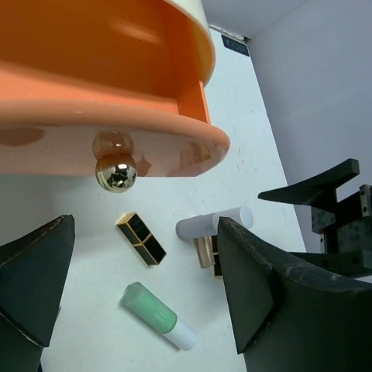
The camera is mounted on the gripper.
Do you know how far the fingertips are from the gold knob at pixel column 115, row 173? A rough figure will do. 3 cm
